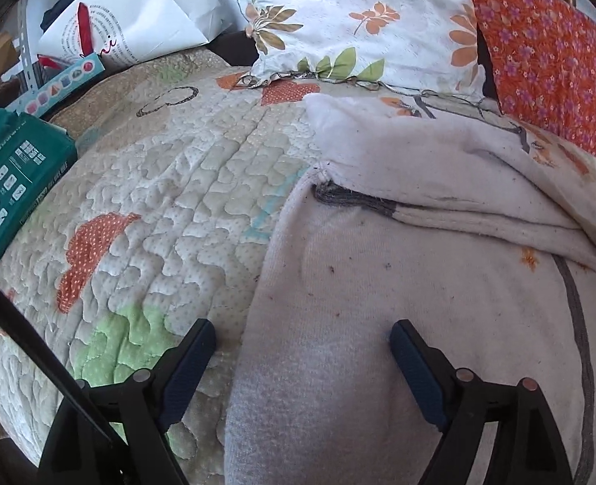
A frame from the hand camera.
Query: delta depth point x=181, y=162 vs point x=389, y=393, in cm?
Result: 11.6 cm
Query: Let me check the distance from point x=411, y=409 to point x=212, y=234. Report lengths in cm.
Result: 14.8 cm
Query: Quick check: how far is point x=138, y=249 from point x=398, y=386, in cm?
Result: 16.7 cm
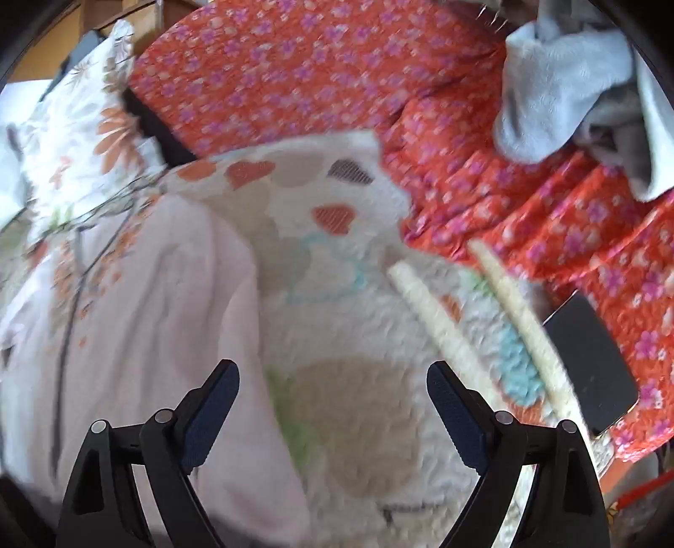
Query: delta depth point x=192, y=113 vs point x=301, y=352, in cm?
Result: 16.7 cm
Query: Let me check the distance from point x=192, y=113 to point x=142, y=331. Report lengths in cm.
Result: 45.6 cm
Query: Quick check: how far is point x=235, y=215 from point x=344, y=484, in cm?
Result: 30.8 cm
